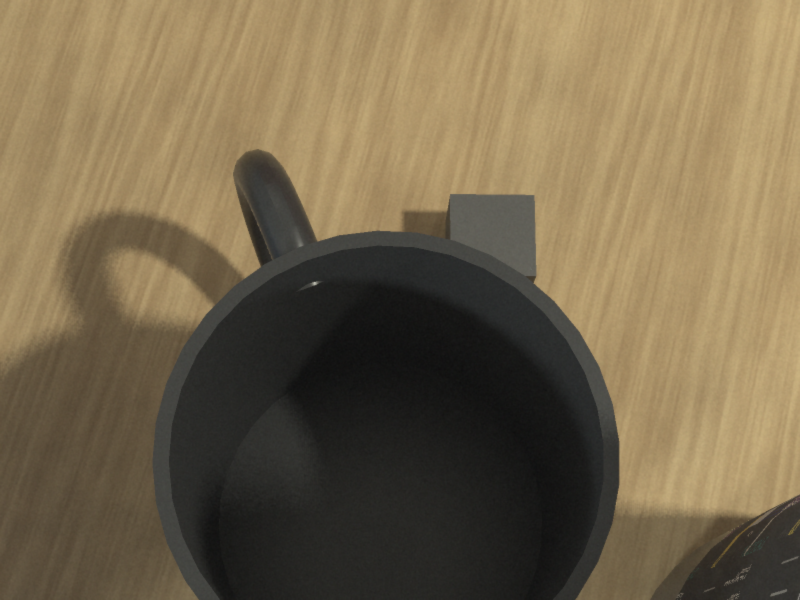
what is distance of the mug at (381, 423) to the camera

37.7 centimeters.

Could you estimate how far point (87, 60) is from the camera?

40.6 centimeters.

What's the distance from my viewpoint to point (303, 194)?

39.7 centimeters.

